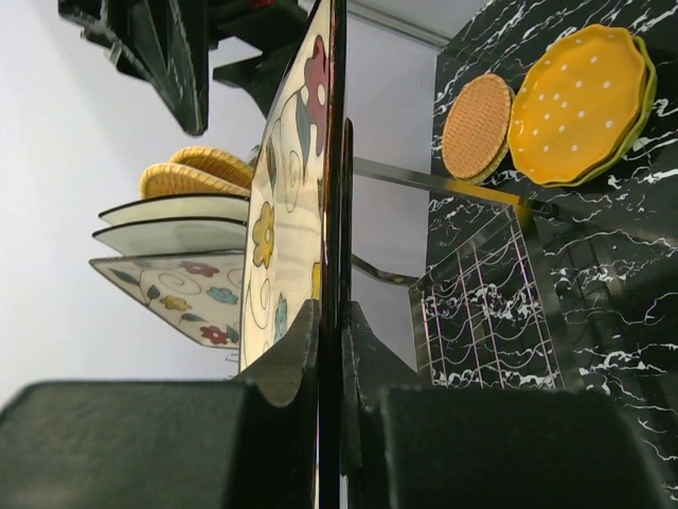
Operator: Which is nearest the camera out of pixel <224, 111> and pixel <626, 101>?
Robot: pixel <626, 101>
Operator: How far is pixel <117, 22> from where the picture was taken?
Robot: about 211 mm
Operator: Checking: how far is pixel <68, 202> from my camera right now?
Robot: about 653 mm
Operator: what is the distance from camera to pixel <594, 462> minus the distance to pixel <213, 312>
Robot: about -459 mm
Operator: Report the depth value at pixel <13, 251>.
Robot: about 617 mm
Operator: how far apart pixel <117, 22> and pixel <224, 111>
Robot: about 582 mm
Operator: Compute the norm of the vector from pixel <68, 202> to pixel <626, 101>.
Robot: about 791 mm
